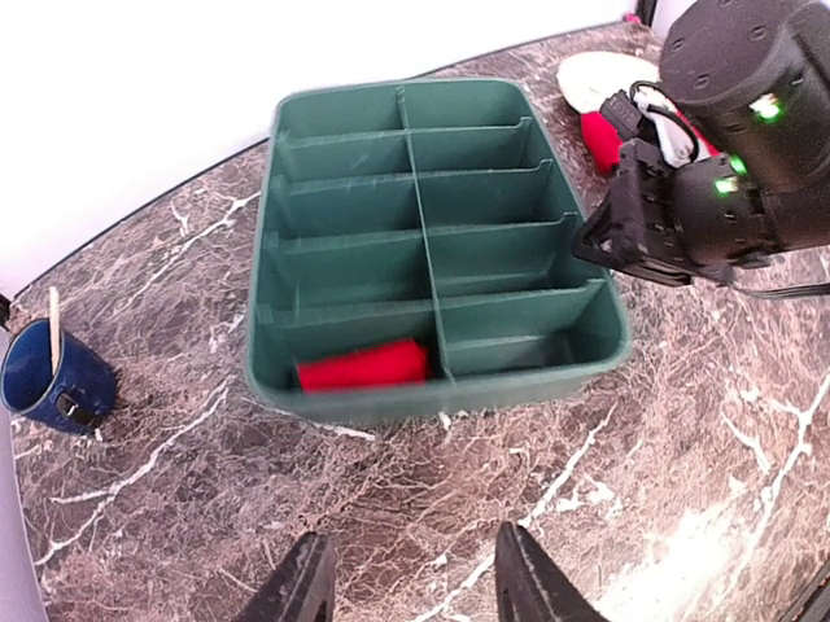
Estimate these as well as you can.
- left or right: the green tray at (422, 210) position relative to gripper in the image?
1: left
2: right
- 2
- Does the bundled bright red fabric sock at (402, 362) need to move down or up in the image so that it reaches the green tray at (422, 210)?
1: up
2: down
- 1
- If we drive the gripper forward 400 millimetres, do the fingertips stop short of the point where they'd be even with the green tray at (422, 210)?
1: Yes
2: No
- 2
